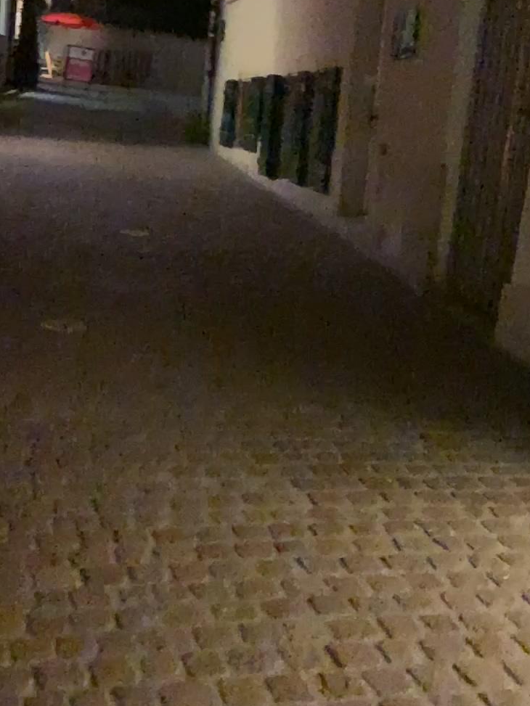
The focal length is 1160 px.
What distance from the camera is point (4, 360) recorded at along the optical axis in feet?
14.8

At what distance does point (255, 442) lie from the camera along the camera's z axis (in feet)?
12.7

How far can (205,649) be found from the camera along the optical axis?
2.55 m

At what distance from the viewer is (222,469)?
3.59 meters

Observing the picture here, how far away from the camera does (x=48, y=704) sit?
2.31 meters

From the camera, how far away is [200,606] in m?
2.74

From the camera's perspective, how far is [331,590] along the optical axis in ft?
9.40
